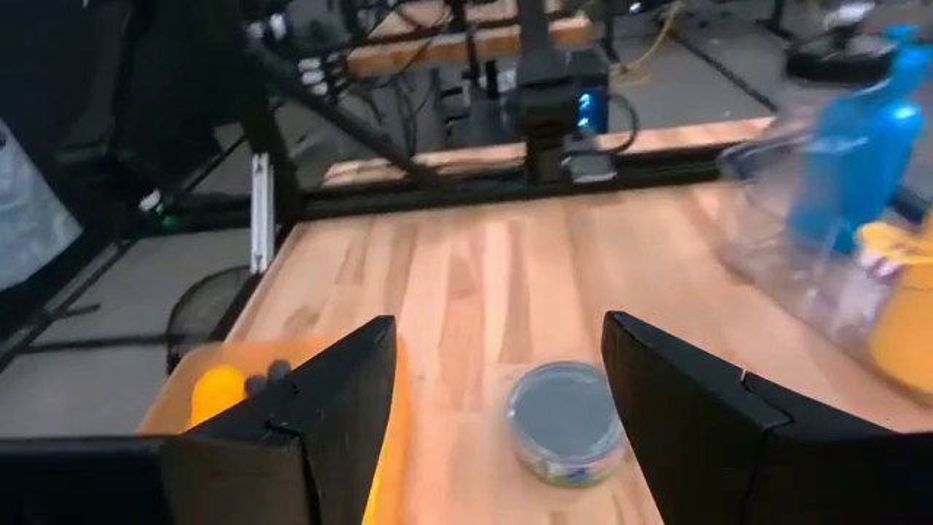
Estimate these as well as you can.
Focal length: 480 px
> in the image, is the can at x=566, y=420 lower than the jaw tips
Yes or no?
Yes.
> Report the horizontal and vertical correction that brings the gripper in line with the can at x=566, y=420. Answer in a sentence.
Translate 5.9 cm to the right and 16.3 cm down.
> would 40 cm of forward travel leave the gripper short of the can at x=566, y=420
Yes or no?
No.
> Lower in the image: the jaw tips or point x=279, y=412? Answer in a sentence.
In the image, point x=279, y=412 appears lower than the jaw tips.
